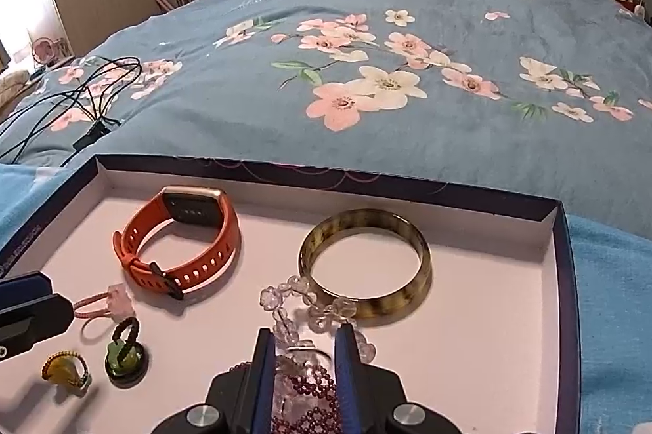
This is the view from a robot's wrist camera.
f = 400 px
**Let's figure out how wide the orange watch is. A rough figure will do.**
6cm

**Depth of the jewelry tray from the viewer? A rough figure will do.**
15cm

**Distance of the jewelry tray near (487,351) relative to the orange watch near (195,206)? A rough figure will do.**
16cm

